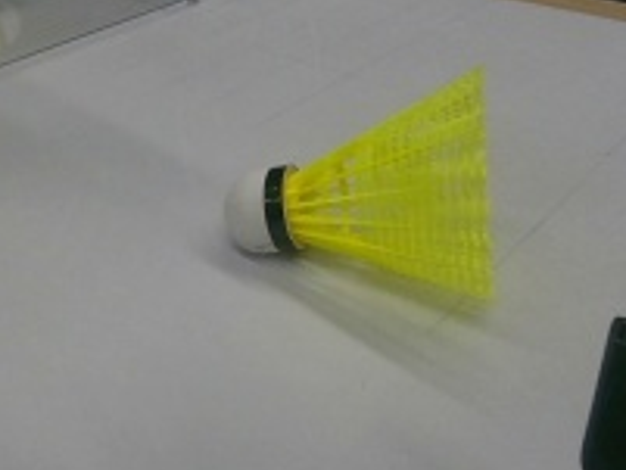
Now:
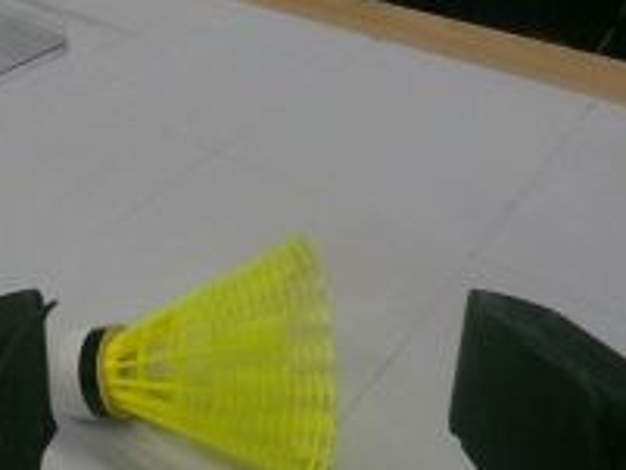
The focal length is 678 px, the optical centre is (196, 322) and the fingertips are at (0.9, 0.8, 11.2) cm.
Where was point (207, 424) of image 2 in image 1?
[381, 243]
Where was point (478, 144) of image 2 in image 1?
[604, 73]
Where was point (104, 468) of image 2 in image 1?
[279, 291]
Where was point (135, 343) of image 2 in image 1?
[314, 173]
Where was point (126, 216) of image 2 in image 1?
[271, 119]
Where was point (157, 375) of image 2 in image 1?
[334, 199]
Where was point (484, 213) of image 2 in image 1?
[617, 123]
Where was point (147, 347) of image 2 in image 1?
[326, 175]
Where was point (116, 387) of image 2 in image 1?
[297, 211]
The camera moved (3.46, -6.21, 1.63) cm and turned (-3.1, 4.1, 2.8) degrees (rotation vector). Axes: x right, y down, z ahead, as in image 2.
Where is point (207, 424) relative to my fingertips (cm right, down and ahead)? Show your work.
Same point in image 1: (381, 243)
Lens distortion: small
Without the rotation = (381, 243) rotated by (3.1, -4.1, -2.8) degrees = (326, 199)
Disparity in y = 199 - 424 = -225 px
Pixels from centre = 199 - 322 = -123 px
Depth = (focal length · move down - pixels from centre · move ahead) / disparity = (678 · (-6.21) - (-123) · 1.63) / (-225) = (-4210.38 - (-200.49)) / (-225) = -4009.89 / (-225) = 17.8 cm
Right of the camera = (x - centre x) · depth / focal length = (207 - 196) · 17.8 / 678 = 0.3 cm
Down from the camera = (y - centre y) · depth / focal length = (424 - 322) · 17.8 / 678 = 2.7 cm
Offset = (right, down, depth) - fingertips = (0.3, 2.7, 17.8) - (0.9, 0.8, 11.2) = (-0.6, 1.9, 6.6) cm
Between the fingers? no
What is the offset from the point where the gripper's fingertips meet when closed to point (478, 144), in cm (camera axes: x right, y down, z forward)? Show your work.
Same point in image 1: (604, 73)
Lens distortion: small
Without the rotation = (604, 73) rotated by (3.1, -4.1, -2.8) degrees = (535, 23)
Disparity in y = 23 - 144 = -121 px
Pixels from centre = 23 - 322 = -299 px
Depth = (focal length · move down - pixels from centre · move ahead) / disparity = (678 · (-6.21) - (-299) · 1.63) / (-121) = (-4210.38 - (-487.37)) / (-121) = -3723.01 / (-121) = 30.8 cm
Right of the camera = (x - centre x) · depth / focal length = (478 - 196) · 30.8 / 678 = 12.8 cm
Down from the camera = (y - centre y) · depth / focal length = (144 - 322) · 30.8 / 678 = -8.1 cm
Offset = (right, down, depth) - fingertips = (12.8, -8.1, 30.8) - (0.9, 0.8, 11.2) = (11.9, -8.9, 19.6) cm
Between the fingers? no
